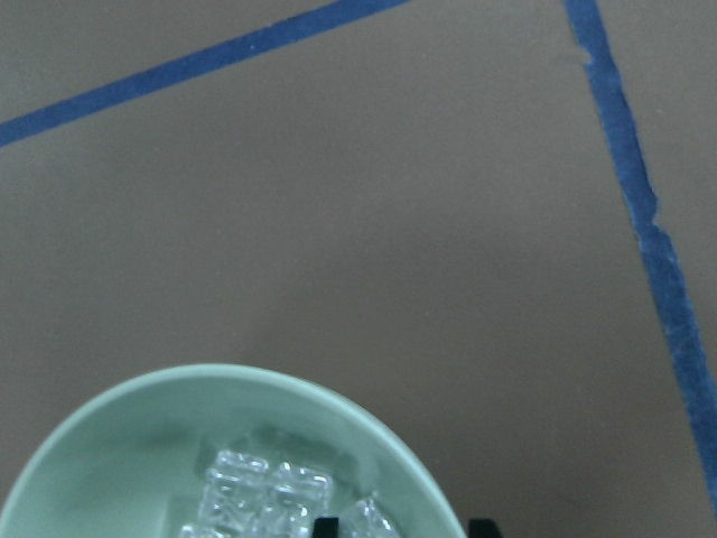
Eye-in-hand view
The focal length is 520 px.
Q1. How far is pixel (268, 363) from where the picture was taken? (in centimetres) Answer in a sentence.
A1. The depth is 18.6 cm.

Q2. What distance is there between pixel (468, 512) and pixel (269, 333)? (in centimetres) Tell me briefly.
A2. Just about 9.0 cm.

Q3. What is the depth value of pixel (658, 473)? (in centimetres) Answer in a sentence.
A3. It's about 15.7 cm away.

